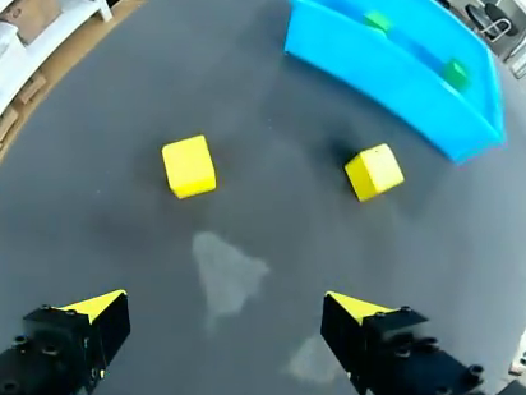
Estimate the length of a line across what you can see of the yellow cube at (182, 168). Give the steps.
Real size ≈ 3.2 cm
Edge pixels: (166, 173), (211, 161)
Size in pixels = √((211 - 166)² + (173 - 161)²) = 47 px
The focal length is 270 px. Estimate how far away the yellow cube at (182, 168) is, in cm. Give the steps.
Depth = focal length · real size / size in pixels = 270 · 3.2 / 47 = 18.4 cm
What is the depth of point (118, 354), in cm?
17.4
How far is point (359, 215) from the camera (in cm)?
19.9
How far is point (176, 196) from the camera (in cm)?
20.4
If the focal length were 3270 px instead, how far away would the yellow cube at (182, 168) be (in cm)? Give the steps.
Depth = focal length · real size / size in pixels = 3270 · 3.2 / 47 = 222.6 cm
